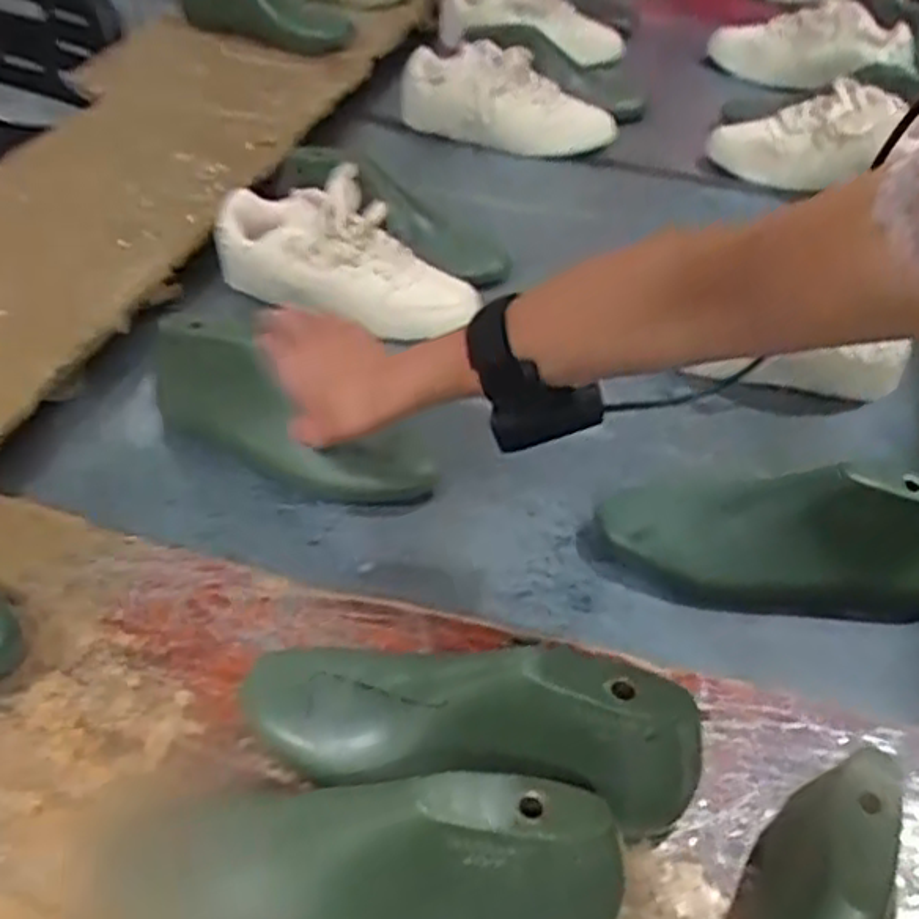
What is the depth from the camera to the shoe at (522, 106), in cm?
122.9
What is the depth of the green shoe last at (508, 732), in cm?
50.5
